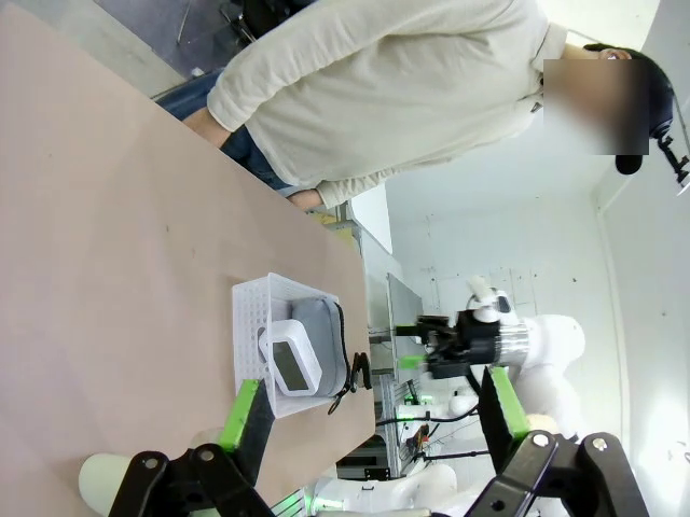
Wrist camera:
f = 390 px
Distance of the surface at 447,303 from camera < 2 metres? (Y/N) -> N
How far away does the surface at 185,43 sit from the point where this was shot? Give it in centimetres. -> The camera is 165.0 centimetres from the surface at 185,43.
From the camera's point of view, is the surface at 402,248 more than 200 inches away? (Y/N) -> N
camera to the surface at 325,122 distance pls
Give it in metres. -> Close to 0.680 metres.
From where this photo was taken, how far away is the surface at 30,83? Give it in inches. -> The surface at 30,83 sits about 10.8 inches away.
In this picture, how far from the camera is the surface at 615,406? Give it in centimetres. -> It's roughly 270.5 centimetres from the lens.
